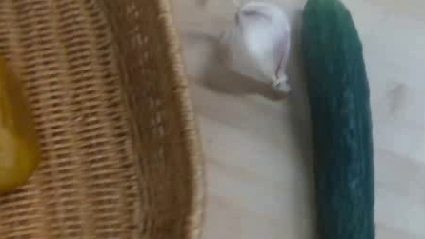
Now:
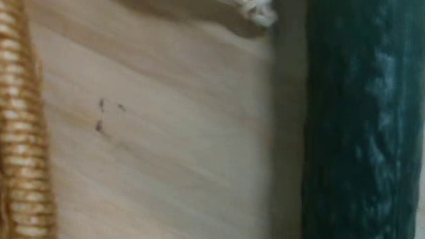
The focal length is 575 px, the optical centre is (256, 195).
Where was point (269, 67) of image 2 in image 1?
[288, 114]
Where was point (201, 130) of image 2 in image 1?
[254, 149]
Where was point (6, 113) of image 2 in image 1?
[187, 118]
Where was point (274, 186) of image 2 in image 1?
[296, 175]
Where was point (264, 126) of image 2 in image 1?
[288, 144]
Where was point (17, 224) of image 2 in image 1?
[194, 164]
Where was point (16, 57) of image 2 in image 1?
[190, 96]
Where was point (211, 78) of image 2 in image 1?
[257, 122]
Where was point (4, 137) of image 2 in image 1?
[187, 128]
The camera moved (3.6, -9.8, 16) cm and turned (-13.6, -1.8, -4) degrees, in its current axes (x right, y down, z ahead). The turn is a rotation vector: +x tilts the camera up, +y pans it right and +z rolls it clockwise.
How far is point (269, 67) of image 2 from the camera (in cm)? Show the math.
Match in image 1: (288, 114)
Lens distortion: small
With the camera's turn undone = (288, 114) rotated by (13.6, 1.8, 4) degrees = (320, -30)
Shift in y = -30 - 67 = -97 px
Pixels from centre = -30 - 195 = -225 px
Depth = (focal length * move down - pixels from centre * move ahead) / shift = (575 * (-9.8) - (-225) * 16) / (-97) = (-5635 - (-3600)) / (-97) = -2035 / (-97) = 21.0 cm
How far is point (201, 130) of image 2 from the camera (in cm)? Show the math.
Match in image 1: (254, 149)
Lens distortion: small
With the camera's turn undone = (254, 149) rotated by (13.6, 1.8, 4) degrees = (281, 7)
Shift in y = 7 - 130 = -123 px
Pixels from centre = 7 - 195 = -188 px
Depth = (focal length * move down - pixels from centre * move ahead) / shift = (575 * (-9.8) - (-188) * 16) / (-123) = (-5635 - (-3008)) / (-123) = -2627 / (-123) = 21.4 cm
